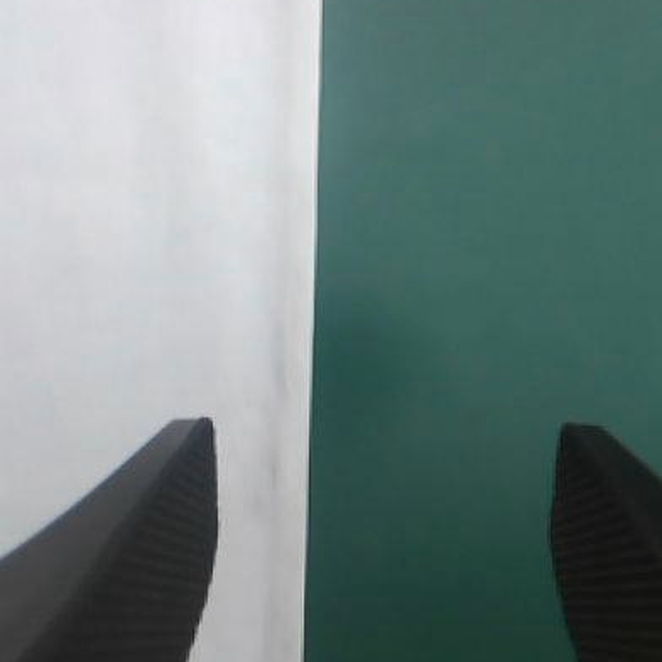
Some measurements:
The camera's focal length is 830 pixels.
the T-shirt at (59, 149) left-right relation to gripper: left
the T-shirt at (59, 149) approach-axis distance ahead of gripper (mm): 132
